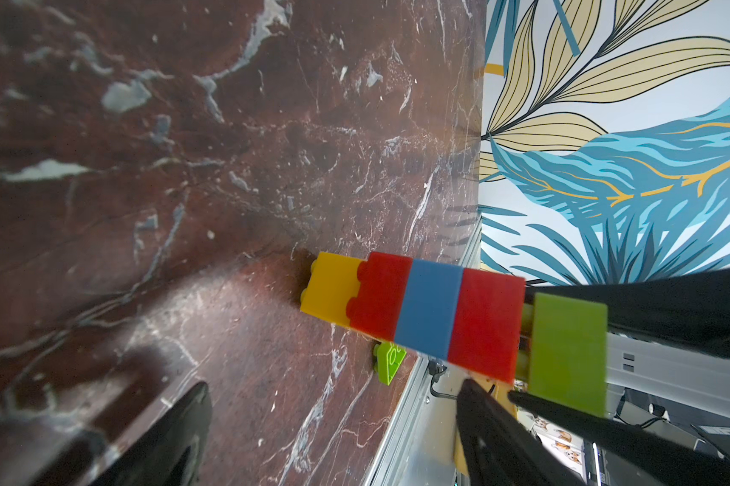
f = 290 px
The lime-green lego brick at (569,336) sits 93 millimetres from the camera.
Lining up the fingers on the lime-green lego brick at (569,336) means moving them 77 millimetres to the right and 17 millimetres up.
